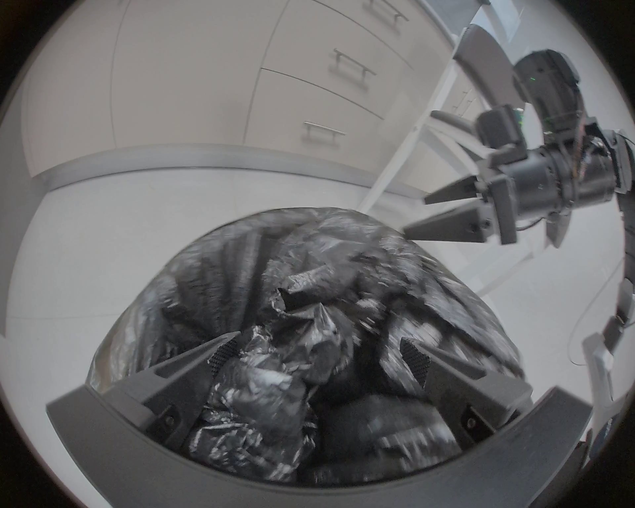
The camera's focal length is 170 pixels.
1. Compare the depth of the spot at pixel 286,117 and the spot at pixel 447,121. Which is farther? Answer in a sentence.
In terms of distance to the camera, between the spot at pixel 286,117 and the spot at pixel 447,121 the larger belongs to the spot at pixel 286,117.
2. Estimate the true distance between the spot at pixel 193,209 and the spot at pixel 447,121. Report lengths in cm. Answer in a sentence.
The Euclidean distance from the spot at pixel 193,209 to the spot at pixel 447,121 measures 63.4 centimeters.
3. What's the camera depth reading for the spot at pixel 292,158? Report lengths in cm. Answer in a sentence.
The distance from the camera to the spot at pixel 292,158 is 57.6 centimeters.
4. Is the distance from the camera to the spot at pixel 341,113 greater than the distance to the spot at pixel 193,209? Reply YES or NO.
YES
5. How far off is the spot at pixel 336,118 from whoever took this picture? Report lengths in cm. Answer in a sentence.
The distance between the lens and the spot at pixel 336,118 is 46.2 centimeters.
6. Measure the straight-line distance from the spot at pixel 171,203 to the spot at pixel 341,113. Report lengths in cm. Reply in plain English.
Straight-line distance, the spot at pixel 171,203 to the spot at pixel 341,113: 56.4 centimeters.
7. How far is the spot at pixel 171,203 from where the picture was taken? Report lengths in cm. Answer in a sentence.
In camera coordinates, the spot at pixel 171,203 has a depth of 34.8 centimeters.
